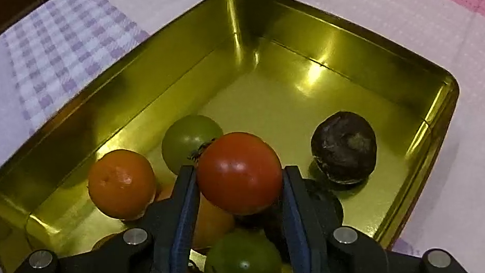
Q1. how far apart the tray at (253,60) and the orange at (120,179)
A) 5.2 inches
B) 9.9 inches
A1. A)

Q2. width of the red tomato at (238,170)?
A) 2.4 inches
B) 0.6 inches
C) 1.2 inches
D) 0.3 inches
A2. C)

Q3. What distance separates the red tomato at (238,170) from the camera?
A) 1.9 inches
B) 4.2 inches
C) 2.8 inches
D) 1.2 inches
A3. B)

